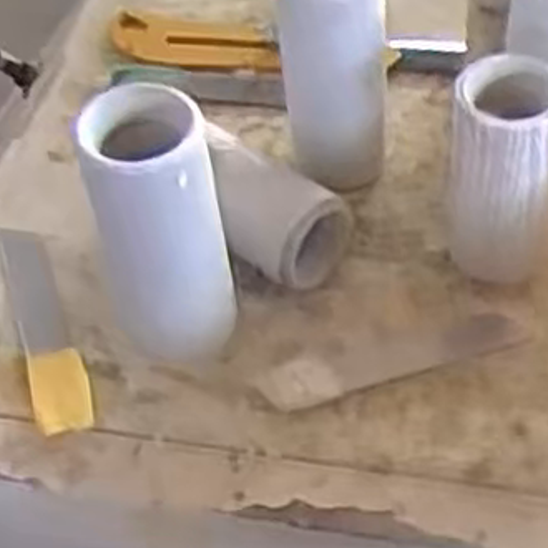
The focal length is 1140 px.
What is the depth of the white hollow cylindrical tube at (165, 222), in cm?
40.5
